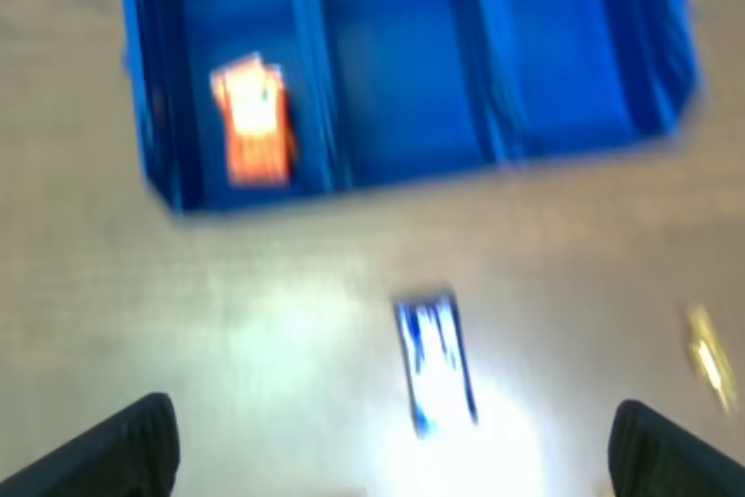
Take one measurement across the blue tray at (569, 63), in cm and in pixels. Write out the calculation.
Physical size: about 29.5 cm
Edges: (129, 69), (685, 18)
Size in the image = sqrt((685 - 129)^2 + (69 - 18)^2) = 558 px
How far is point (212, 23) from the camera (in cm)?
37.7
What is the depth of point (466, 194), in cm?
36.9
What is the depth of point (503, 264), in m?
0.364
